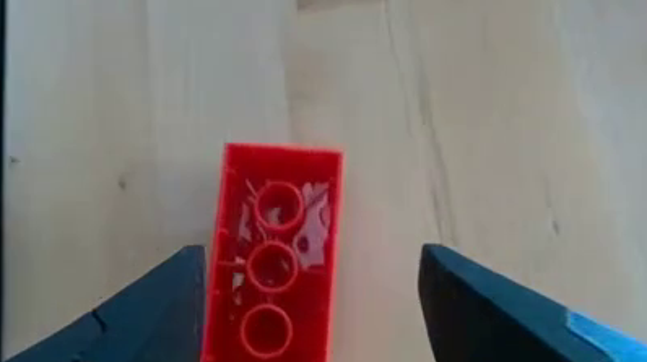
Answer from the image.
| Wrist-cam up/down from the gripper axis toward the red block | down |
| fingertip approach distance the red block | 2.2 cm |
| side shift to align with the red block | left: 1.0 cm |
